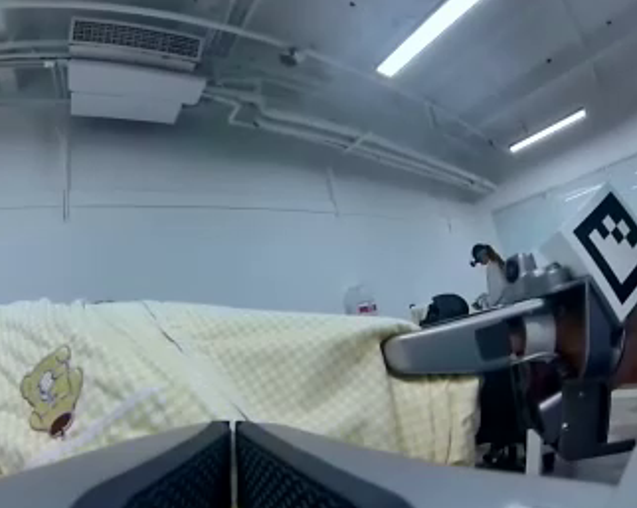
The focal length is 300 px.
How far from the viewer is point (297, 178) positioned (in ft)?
10.376

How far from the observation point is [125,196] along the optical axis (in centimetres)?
202.1

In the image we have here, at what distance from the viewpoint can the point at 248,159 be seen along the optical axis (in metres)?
2.846

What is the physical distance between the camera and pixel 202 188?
96.92 inches

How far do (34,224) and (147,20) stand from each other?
1.740 m

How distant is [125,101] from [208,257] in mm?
1436

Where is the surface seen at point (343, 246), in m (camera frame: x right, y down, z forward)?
(0.267, -0.086, 3.290)

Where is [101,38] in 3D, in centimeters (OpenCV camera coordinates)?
(-126.8, -144.8, 135.6)

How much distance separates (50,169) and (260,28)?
219.0cm

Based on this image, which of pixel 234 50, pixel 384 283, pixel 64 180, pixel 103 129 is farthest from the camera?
pixel 384 283

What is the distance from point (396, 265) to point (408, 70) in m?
2.336

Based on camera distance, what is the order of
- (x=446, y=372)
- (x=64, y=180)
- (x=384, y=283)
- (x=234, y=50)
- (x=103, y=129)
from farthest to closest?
1. (x=384, y=283)
2. (x=234, y=50)
3. (x=103, y=129)
4. (x=64, y=180)
5. (x=446, y=372)

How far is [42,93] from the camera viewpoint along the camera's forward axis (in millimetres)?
1641

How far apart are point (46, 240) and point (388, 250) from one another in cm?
352.3

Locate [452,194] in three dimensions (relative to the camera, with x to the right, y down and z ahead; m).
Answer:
(2.355, -1.033, 5.310)

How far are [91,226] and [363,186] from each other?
303.5cm

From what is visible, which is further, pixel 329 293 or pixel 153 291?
pixel 329 293

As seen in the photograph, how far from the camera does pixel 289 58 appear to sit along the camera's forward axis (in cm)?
200.3

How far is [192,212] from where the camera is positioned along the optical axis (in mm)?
2344

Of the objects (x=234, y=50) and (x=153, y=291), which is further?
(x=234, y=50)

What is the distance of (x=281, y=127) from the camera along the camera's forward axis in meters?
2.613

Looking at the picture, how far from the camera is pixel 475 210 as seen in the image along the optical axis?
580.0 centimetres

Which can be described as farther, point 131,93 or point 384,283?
point 384,283
